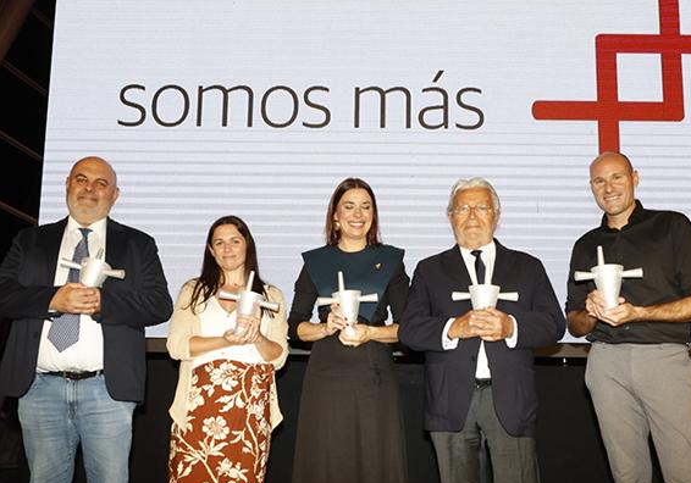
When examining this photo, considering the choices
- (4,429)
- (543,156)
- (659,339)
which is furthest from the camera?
(4,429)

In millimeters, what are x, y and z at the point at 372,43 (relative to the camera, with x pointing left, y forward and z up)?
(-128, 3914, 924)

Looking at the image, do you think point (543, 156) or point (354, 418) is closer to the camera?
point (354, 418)

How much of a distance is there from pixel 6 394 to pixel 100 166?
85 centimetres

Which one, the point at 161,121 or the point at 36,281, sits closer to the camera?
the point at 36,281

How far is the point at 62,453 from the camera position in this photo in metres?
2.77

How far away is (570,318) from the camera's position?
2753 millimetres

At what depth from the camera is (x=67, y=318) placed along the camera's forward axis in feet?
9.16

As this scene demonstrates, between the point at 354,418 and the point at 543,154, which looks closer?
the point at 354,418

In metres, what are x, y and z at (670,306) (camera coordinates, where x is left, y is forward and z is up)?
(-1.00, 2.56, -0.20)

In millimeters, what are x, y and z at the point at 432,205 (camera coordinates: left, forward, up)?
(-390, 3723, 159)

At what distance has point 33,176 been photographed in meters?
9.04

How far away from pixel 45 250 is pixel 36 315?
27 cm

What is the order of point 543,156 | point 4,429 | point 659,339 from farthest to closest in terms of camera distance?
point 4,429
point 543,156
point 659,339

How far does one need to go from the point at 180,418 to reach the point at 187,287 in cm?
46

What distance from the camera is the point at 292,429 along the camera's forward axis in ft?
12.4

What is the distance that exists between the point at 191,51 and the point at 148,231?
875mm

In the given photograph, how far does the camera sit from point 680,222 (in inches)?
107

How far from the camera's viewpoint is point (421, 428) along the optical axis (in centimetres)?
378

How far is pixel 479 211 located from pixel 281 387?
4.80 ft

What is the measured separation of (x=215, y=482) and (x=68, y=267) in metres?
0.89

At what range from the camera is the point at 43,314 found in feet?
8.94

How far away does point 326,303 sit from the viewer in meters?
2.71
